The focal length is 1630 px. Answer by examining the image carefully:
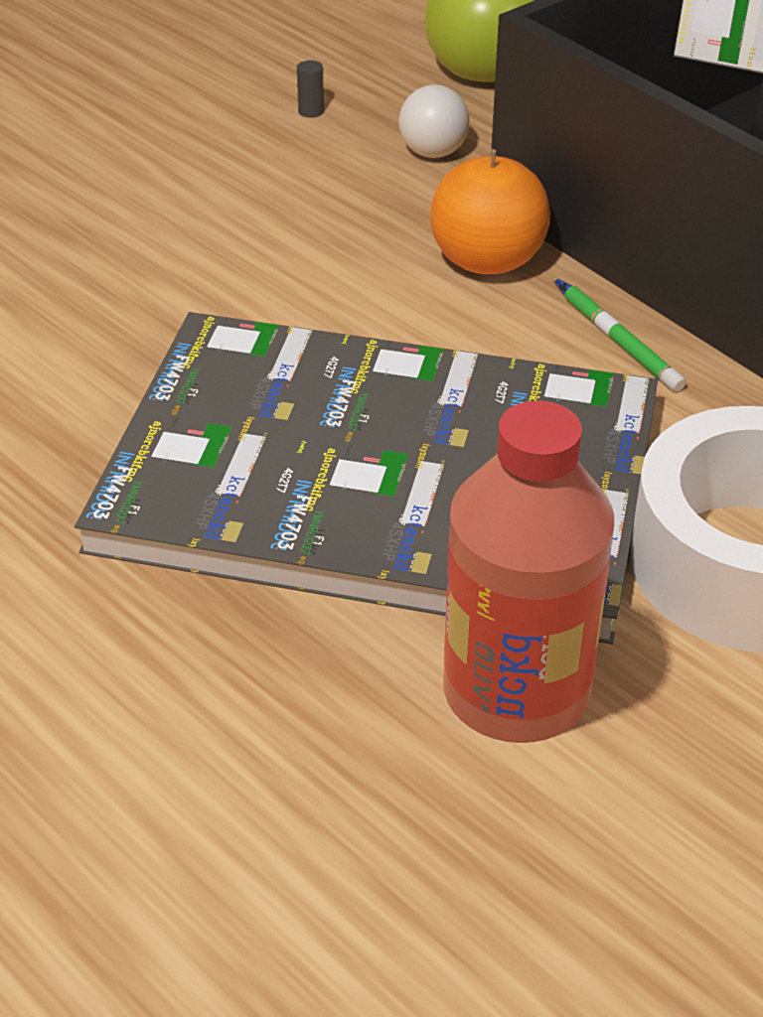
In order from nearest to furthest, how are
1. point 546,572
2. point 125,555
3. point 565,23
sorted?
point 546,572 → point 125,555 → point 565,23

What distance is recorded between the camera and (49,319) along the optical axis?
87.8cm

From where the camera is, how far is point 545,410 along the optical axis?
1.968ft

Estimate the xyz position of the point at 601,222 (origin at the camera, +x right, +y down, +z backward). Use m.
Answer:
(0.120, -0.156, -0.888)

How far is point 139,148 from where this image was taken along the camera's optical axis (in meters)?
1.006

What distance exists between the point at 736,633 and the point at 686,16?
34.3 cm

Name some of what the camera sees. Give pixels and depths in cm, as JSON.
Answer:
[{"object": "bottle", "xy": [527, 581], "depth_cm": 60.4}, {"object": "cap", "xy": [310, 88], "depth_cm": 102.0}]

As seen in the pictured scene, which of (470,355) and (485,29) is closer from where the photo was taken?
(470,355)

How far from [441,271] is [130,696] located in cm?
33.9

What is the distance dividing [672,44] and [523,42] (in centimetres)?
14.5

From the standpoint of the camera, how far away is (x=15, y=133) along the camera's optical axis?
1.019 m

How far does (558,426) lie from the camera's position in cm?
59.3

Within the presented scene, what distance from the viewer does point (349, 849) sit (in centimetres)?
63.0

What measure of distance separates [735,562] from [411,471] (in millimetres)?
164

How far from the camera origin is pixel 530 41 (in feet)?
2.848

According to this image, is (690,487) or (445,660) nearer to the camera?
(445,660)

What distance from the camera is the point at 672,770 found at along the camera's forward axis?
0.658 meters

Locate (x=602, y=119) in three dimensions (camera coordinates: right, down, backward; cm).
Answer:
(11.5, -20.3, -85.1)
